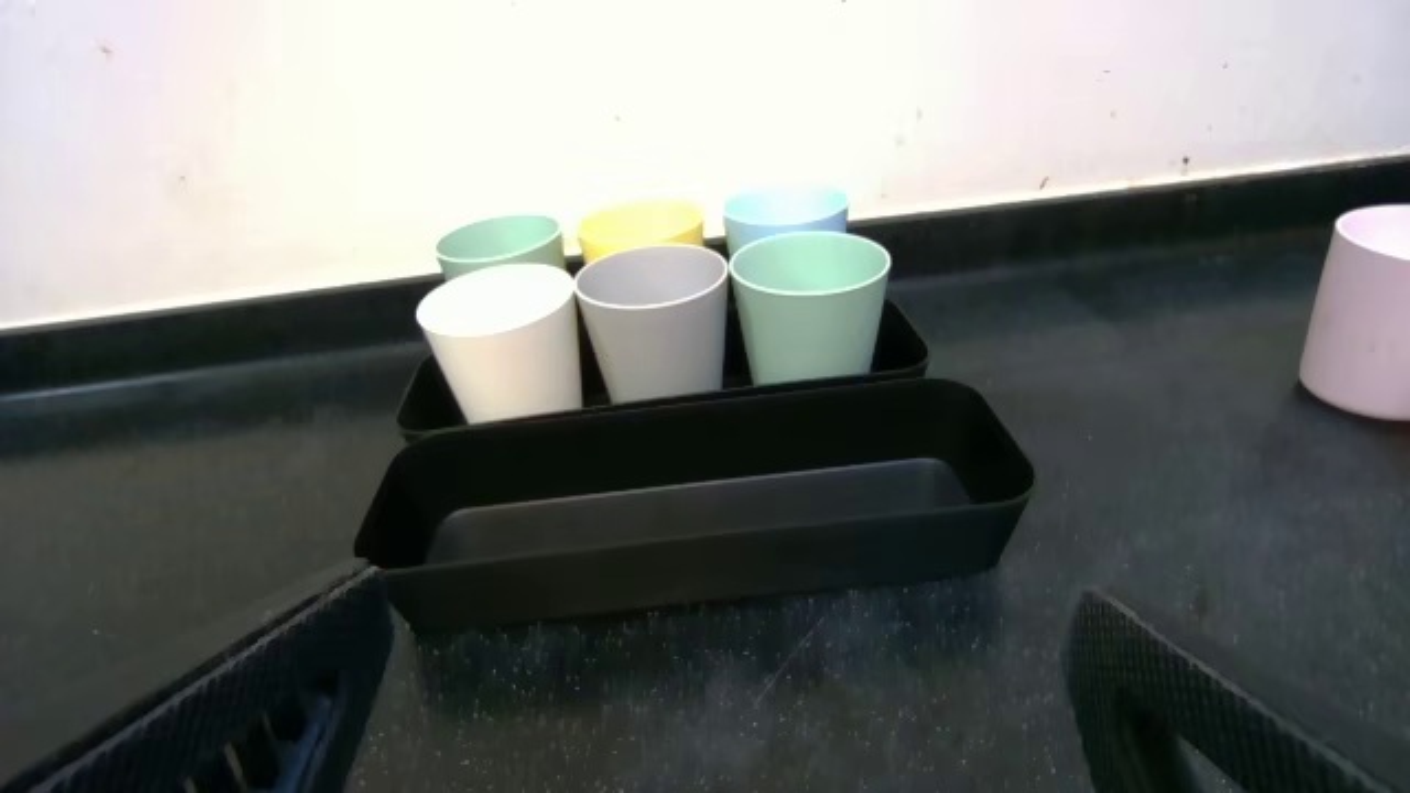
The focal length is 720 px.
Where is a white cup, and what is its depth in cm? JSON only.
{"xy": [512, 298], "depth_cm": 35.0}
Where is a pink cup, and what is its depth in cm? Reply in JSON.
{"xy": [1358, 331], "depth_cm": 32.2}
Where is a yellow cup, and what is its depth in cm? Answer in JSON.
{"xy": [644, 223], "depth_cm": 41.4}
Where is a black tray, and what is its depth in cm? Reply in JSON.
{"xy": [849, 485], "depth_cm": 32.6}
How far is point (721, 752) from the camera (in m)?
0.229
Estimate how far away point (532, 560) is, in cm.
25.1
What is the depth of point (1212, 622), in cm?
25.1
